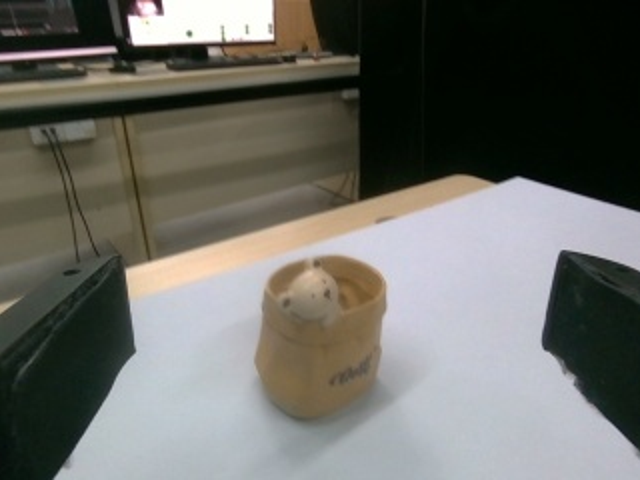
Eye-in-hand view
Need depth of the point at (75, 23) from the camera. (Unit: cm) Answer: Looks like 144.4 cm.
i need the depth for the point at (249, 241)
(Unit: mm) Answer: 536 mm.
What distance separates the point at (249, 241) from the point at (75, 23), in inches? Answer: I'd say 55.2 in.
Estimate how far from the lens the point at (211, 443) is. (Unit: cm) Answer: Somewhere near 25.4 cm.
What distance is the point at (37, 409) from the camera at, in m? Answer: 0.059 m from the camera.
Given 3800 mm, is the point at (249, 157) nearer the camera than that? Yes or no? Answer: Yes.
